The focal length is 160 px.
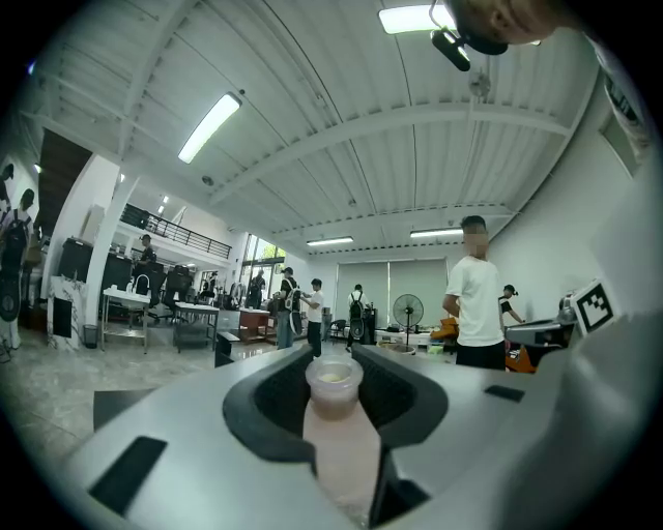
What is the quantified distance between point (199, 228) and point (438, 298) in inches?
387.40

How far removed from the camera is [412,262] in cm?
494.9

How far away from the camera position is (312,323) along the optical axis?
129.01 inches

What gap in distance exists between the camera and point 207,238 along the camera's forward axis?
6.08 m

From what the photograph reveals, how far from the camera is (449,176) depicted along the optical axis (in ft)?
6.47

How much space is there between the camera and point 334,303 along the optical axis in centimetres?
577.0

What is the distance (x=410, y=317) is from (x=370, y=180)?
3412 millimetres

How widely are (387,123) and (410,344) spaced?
5.11m

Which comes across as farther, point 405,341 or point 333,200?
point 405,341

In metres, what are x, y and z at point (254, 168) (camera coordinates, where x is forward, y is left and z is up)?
(2.096, 1.241, 1.548)

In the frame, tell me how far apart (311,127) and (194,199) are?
2.85 meters

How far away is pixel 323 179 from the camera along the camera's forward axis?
243.8 centimetres

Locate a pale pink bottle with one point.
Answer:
[337, 440]

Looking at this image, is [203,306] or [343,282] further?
[343,282]

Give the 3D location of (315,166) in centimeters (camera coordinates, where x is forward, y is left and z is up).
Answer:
(215.8, 26.6, 152.9)

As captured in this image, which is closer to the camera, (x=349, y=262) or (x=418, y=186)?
(x=418, y=186)

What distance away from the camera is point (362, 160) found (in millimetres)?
2007

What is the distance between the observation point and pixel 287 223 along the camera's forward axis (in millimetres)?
3998
